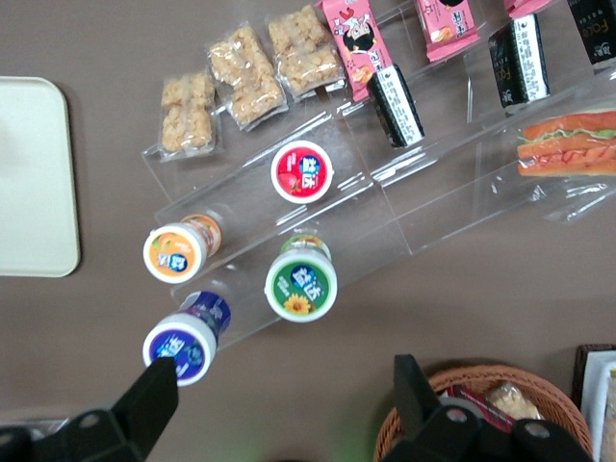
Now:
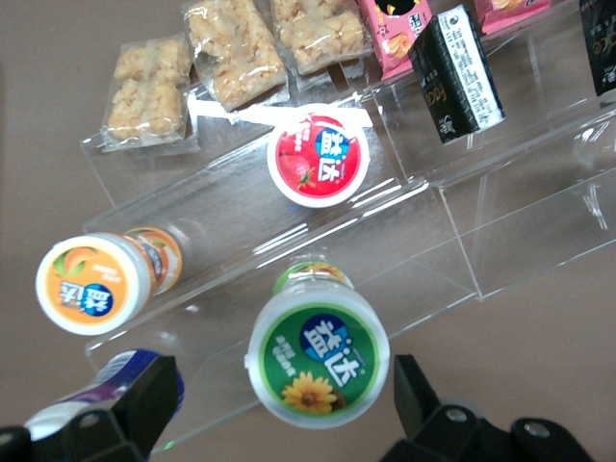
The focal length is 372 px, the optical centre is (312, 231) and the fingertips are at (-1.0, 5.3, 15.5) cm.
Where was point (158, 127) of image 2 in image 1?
[196, 143]
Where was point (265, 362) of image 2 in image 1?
[274, 290]
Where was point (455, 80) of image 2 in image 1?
[390, 114]
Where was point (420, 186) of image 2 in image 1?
[367, 184]
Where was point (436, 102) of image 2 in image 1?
[383, 124]
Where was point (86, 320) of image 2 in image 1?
[172, 274]
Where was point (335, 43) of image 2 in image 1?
[317, 75]
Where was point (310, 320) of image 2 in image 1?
[295, 268]
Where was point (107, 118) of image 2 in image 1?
[161, 138]
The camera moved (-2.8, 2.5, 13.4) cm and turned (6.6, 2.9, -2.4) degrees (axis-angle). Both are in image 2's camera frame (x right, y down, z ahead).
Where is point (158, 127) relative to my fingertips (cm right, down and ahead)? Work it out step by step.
Match in image 1: (196, 143)
Lens distortion: small
Without the rotation = (196, 143) rotated by (-6.6, -2.9, 2.4) degrees = (181, 181)
Shift in y = 181 − 127 = 54 px
Pixels from centre = 181 − 231 = -50 px
Depth = (focal length × move down − pixels from centre × move ahead) ÷ shift = (372 × 2.5 − (-50) × 13.4) ÷ 54 = (930 − (-670)) ÷ 54 = 1600 ÷ 54 = 29.6 cm
Right of the camera = (x − centre x) × depth ÷ focal length = (158 − 312) × 29.6 ÷ 372 = -12.3 cm
Down from the camera = (y − centre y) × depth ÷ focal length = (127 − 231) × 29.6 ÷ 372 = -8.3 cm
From the fingertips = (right, down, depth) − fingertips = (-12.3, -8.3, 29.6) − (-1.0, 5.3, 15.5) = (-11.3, -13.6, 14.1) cm
Would closing now pinch that exact spot? no
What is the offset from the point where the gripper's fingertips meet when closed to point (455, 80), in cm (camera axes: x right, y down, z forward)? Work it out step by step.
Match in image 1: (390, 114)
Lens distortion: small
Without the rotation = (390, 114) rotated by (-6.6, -2.9, 2.4) degrees = (372, 163)
Shift in x = 372 − 455 = -83 px
Pixels from centre = 372 − 312 = 60 px
Depth = (focal length × move right − pixels from centre × move ahead) ÷ shift = (372 × (-2.8) − 60 × 13.4) ÷ (-83) = (-1041.6 − 804) ÷ (-83) = -1845.6 ÷ (-83) = 22.2 cm
Right of the camera = (x − centre x) × depth ÷ focal length = (455 − 312) × 22.2 ÷ 372 = 8.5 cm
Down from the camera = (y − centre y) × depth ÷ focal length = (80 − 231) × 22.2 ÷ 372 = -9.0 cm
From the fingertips = (right, down, depth) − fingertips = (8.5, -9.0, 22.2) − (-1.0, 5.3, 15.5) = (9.5, -14.3, 6.7) cm
Would closing now pinch that exact spot? no
